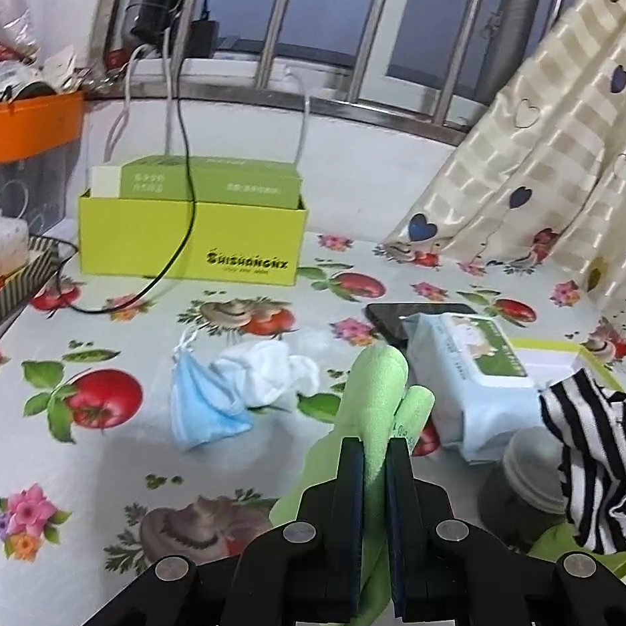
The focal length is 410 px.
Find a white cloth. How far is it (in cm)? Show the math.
Pixel: (265, 372)
Opposite edges: (244, 343), (297, 403)
Span in the image = sqrt((297 - 244)^2 + (403 - 343)^2) = 80 px
True span ≈ 5.9 cm
Distance from the camera = focal length * true span / span in the image = 410 * 5.9 / 80 = 30.2 cm
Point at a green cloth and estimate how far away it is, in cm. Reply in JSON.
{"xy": [377, 409], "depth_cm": 12.9}
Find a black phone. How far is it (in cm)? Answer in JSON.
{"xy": [384, 315], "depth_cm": 45.9}
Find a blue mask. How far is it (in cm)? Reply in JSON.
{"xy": [210, 411], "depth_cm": 26.6}
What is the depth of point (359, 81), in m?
0.526
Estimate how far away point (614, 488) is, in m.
0.126
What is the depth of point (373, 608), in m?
0.103
